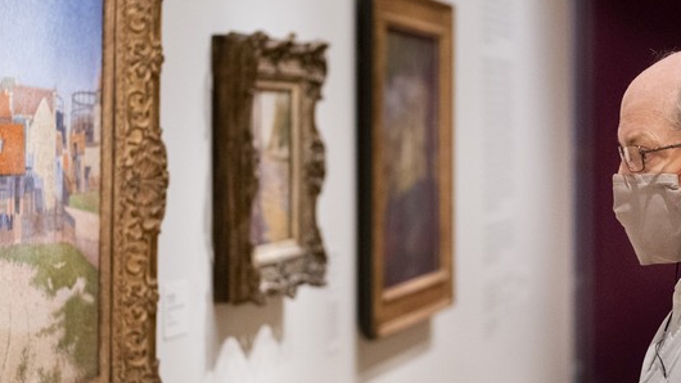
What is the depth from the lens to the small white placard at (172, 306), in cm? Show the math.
Edges: (174, 280), (174, 339)
Physical span parallel to the image plane ≈ 14.3 cm
Apparent span = 339 − 280 = 59 px
Focal length ≈ 1340 px
Distance from the camera = focal length × physical span ÷ apparent span = 1340 × 14.3 ÷ 59 = 324.8 cm
